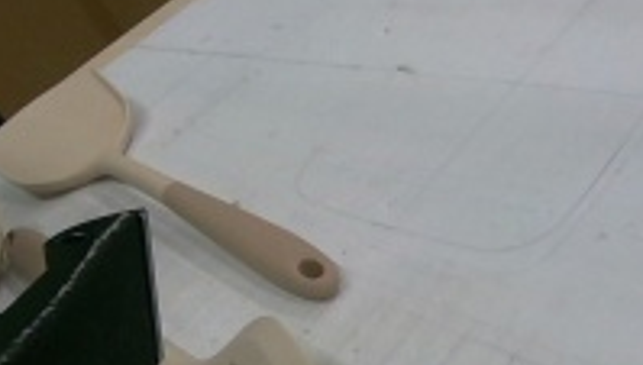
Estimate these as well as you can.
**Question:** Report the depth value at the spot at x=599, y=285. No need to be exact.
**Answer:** 0.22 meters

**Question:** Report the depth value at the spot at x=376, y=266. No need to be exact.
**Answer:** 0.27 meters

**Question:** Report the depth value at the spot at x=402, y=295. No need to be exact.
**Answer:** 0.25 meters

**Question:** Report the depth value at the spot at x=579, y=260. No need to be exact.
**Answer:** 0.23 meters

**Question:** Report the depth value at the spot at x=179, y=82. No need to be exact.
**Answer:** 0.51 meters

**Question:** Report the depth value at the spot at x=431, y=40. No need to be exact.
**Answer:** 0.40 meters

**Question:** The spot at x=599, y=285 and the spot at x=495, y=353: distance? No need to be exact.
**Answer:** 0.04 meters

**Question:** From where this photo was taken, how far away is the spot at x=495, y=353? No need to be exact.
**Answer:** 0.22 meters

